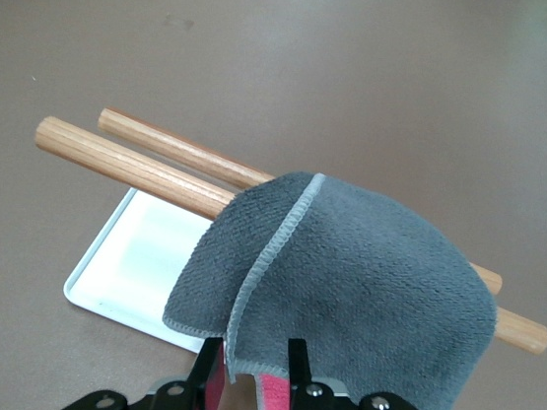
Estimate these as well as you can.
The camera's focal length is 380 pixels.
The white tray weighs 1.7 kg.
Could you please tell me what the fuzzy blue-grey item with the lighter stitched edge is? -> It is a cloth.
Range to the tray at pixel (127, 274)? -> Roughly 26.4 cm
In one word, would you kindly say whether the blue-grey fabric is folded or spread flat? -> Folded
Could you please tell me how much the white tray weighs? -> 1.7 kg
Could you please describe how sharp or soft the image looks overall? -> The image looks slightly soft and a little grainy, but the main objects are clear.
Please tell me the depth of the sticks at pixel (149, 166) as seen from the camera. -> Roughly 16.1 cm
